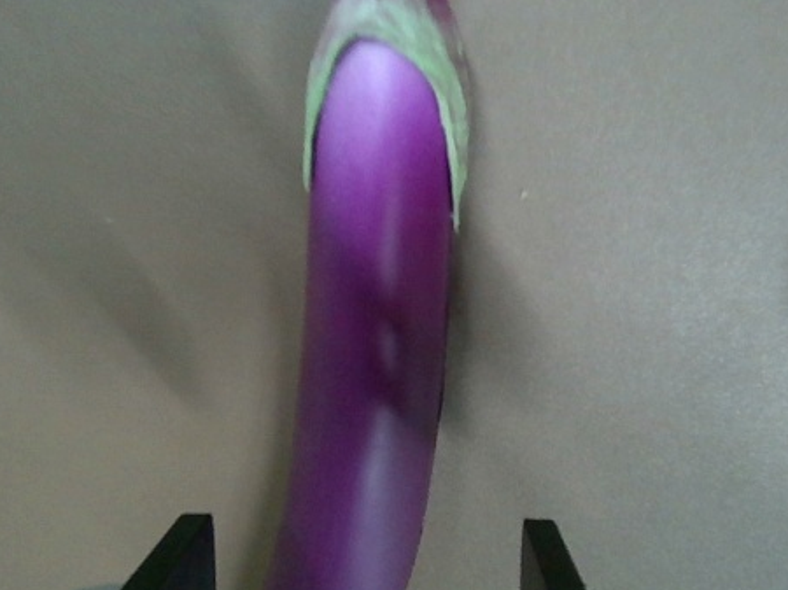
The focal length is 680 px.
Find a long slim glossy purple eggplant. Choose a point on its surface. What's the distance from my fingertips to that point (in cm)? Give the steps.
Where the fingertips would meet: at (367, 570), depth ≈ 16.4 cm
Long slim glossy purple eggplant: at (375, 386), depth ≈ 15.4 cm
Ahead = object depth − fingertip depth = 15.4 − 16.4 = -1.0 cm
Right of the fingertips ≈ 0.3 cm
Down from the fingertips ≈ -4.6 cm
Straight-line distance = √(ahead² + right² + down²) = √((-1.0)² + 0.3² + (-4.6)²) = 4.7 cm
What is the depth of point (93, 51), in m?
0.181
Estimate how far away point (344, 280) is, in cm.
14.8
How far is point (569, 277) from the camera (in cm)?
18.2
